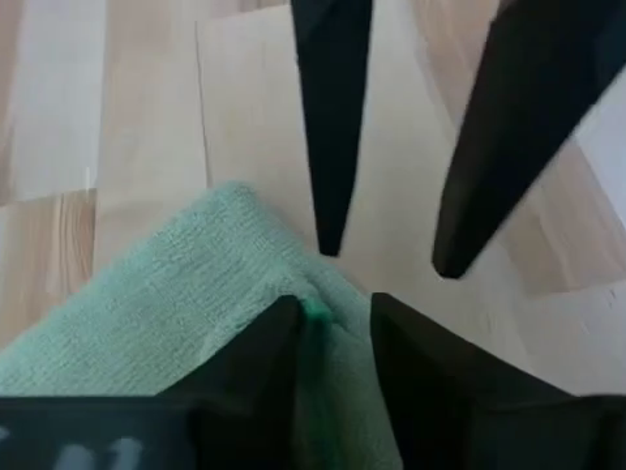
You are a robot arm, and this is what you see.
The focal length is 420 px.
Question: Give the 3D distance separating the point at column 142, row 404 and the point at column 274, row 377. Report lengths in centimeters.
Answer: 3.5

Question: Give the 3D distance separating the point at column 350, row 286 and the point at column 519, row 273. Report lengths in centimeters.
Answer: 5.4

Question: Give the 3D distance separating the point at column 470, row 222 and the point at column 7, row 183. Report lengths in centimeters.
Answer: 17.6

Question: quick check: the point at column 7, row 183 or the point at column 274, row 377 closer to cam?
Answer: point at column 274, row 377

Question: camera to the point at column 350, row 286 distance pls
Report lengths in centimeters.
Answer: 13.2

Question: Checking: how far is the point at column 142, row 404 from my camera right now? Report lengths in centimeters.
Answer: 3.4

